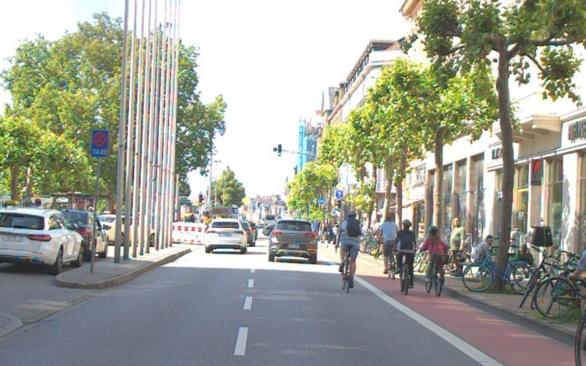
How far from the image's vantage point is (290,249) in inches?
1456

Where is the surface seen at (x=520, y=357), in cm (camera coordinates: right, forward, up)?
(279, 1279, -205)

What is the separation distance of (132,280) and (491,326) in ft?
37.2

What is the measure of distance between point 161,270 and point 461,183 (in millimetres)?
26655

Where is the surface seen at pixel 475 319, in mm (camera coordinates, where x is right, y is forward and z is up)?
(3185, 18241, -2272)

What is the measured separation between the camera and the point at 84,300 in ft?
64.4

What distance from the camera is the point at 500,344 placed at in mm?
14268

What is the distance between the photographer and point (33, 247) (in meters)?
24.1

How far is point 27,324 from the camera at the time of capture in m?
14.9

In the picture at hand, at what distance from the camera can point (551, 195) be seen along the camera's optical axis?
37238mm

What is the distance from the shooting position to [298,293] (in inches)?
885

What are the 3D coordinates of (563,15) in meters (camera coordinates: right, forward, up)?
(5.08, 19.79, 2.99)

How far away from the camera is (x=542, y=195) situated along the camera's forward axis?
3735cm

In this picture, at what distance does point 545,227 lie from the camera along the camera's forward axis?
35.9 m
